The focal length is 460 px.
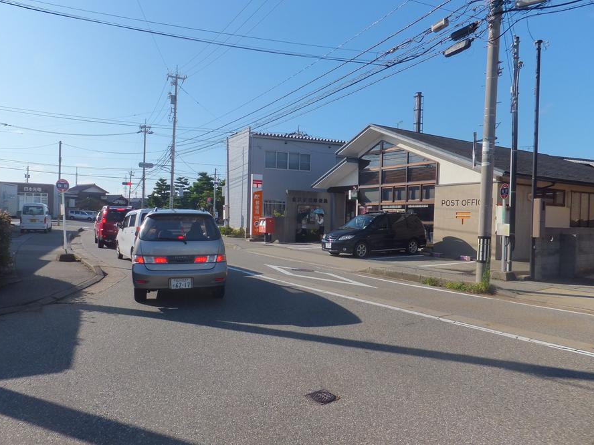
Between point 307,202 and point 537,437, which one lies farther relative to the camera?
point 307,202

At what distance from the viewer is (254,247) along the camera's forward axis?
2165cm

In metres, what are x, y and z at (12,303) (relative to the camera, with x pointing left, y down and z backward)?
(4.87, 1.38, -7.71)

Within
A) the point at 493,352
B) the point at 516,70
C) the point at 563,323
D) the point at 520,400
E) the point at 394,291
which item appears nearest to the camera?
the point at 520,400

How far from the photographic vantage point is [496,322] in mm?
7672

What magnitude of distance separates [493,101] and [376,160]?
11.0 meters

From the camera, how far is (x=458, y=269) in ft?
47.2

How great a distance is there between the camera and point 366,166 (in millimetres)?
22716

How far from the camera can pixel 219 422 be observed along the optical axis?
3.75m

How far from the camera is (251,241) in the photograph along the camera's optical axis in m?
25.1

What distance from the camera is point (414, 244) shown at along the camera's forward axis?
62.2ft

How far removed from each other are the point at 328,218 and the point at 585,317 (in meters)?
18.3

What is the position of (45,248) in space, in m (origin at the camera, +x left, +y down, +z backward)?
(9.76, 1.00, -17.51)

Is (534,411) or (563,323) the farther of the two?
(563,323)

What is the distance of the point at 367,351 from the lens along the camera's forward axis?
5.73 meters

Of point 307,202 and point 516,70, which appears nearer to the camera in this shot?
point 516,70

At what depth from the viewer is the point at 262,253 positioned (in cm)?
1912

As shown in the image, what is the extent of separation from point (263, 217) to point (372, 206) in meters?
6.68

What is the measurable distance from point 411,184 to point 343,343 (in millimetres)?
15051

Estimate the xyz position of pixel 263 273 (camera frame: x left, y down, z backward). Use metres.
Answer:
(0.94, 1.42, -12.70)

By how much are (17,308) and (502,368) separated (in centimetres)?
728

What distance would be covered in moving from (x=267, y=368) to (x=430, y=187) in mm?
15597

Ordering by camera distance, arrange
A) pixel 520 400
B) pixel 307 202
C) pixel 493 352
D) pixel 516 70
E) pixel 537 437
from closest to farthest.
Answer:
pixel 537 437, pixel 520 400, pixel 493 352, pixel 516 70, pixel 307 202
